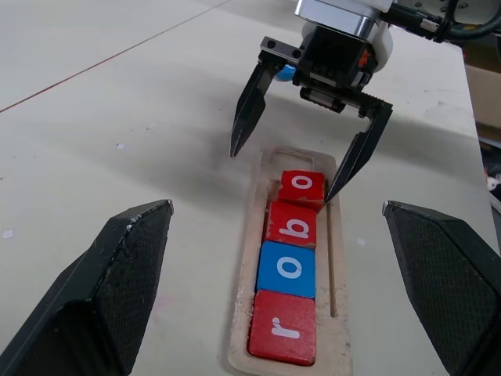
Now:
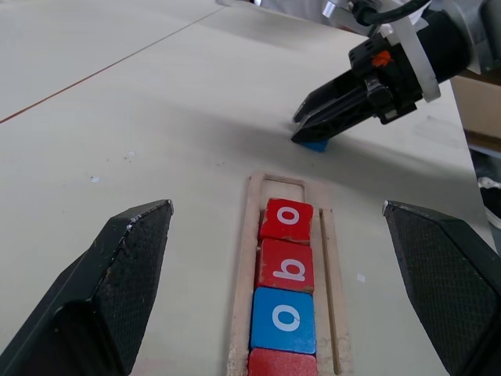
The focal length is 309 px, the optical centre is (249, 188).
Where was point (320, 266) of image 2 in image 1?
[323, 228]
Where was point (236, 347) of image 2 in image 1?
[244, 289]
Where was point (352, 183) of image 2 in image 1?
hidden
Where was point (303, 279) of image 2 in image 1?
[306, 236]
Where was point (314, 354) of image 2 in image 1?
[313, 298]
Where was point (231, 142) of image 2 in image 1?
hidden
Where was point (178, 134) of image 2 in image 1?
[196, 109]
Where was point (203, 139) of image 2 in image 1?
[220, 115]
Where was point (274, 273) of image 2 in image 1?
[280, 230]
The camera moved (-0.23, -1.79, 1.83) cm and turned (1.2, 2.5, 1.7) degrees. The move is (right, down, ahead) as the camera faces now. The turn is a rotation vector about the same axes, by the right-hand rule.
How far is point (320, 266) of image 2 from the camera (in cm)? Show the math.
Match in image 1: (323, 228)
Lens distortion: small
Corrected for the turn = (323, 228) rotated by (-1.2, -2.5, -1.7) degrees = (310, 232)
Parallax in y = 232 - 266 = -34 px
Pixels from centre = 232 - 188 = 44 px
Depth = (focal length * move down - pixels from centre * move ahead) / parallax = (309 * (-1.79) - 44 * 1.83) / (-34) = (-553.11 - 80.52) / (-34) = -633.63 / (-34) = 18.6 cm
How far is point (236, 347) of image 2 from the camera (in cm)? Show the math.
Match in image 1: (244, 289)
Lens distortion: small
Corrected for the turn = (244, 289) rotated by (-1.2, -2.5, -1.7) degrees = (234, 297)
Parallax in y = 297 - 347 = -50 px
Pixels from centre = 297 - 188 = 109 px
Depth = (focal length * move down - pixels from centre * move ahead) / parallax = (309 * (-1.79) - 109 * 1.83) / (-50) = (-553.11 - 199.47) / (-50) = -752.58 / (-50) = 15.1 cm
